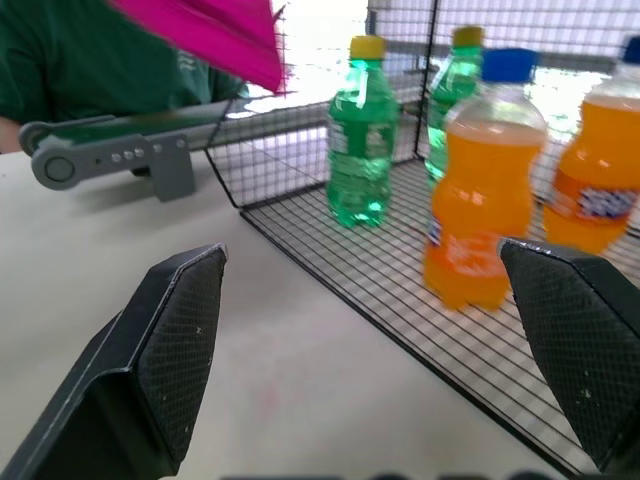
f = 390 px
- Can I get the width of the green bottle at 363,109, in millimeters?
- about 57 millimeters
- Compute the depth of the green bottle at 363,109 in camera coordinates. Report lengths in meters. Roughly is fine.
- about 0.32 meters
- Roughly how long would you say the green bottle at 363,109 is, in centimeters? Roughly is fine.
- about 16 centimeters
